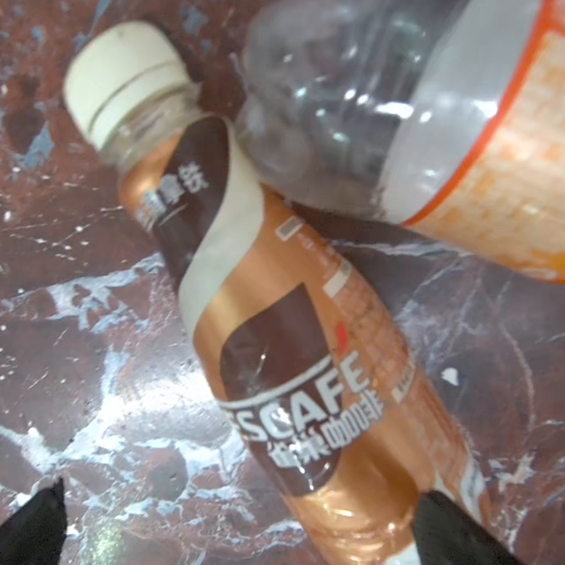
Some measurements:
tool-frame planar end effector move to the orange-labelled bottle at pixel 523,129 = right by 5.1 cm; up by 8.2 cm
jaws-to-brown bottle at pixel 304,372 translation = right by 1.7 cm; up by 2.8 cm; forward by 1.5 cm
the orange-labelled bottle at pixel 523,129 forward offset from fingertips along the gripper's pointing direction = 1.0 cm
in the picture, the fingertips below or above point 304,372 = below
